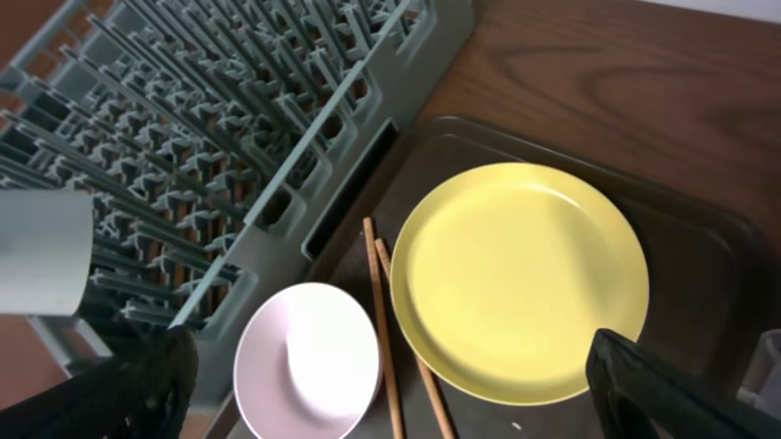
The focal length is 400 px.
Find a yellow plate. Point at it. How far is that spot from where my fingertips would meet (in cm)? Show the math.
Where the fingertips would meet: pixel (386, 363), depth ≈ 9.5 cm
Yellow plate: pixel (519, 273), depth ≈ 31.4 cm
Ahead = object depth - fingertip depth = 31.4 - 9.5 = 21.9 cm
Right of the fingertips ≈ 10.5 cm
Down from the fingertips ≈ 1.0 cm
Straight-line distance = √(ahead² + right² + down²) = √(21.9² + 10.5² + 1.0²) = 24.3 cm
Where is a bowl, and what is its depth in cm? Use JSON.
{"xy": [308, 370], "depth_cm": 33.6}
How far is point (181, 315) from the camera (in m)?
0.279
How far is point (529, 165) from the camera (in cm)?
32.7
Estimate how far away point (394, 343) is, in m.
0.324
